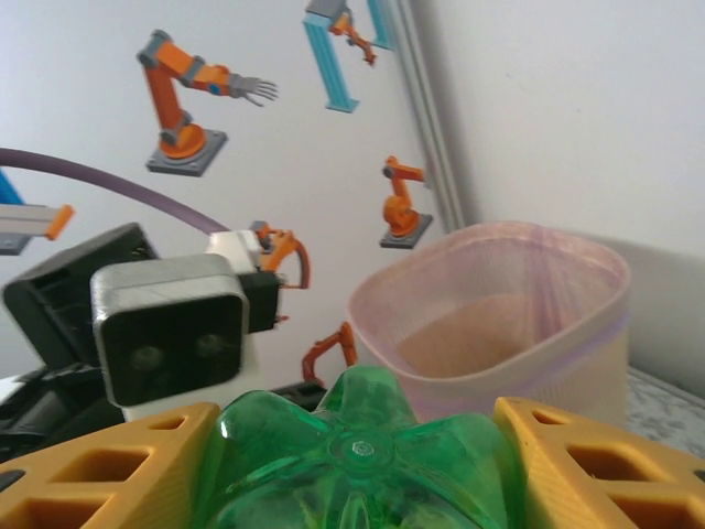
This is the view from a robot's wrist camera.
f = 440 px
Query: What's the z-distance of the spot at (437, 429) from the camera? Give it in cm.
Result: 8.1
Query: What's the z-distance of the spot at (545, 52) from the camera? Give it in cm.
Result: 59.7
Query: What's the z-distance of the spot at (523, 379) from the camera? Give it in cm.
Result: 33.6
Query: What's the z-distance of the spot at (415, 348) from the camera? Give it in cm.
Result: 57.2
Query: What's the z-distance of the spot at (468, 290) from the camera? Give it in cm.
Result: 58.9
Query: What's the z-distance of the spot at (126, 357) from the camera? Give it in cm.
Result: 12.7
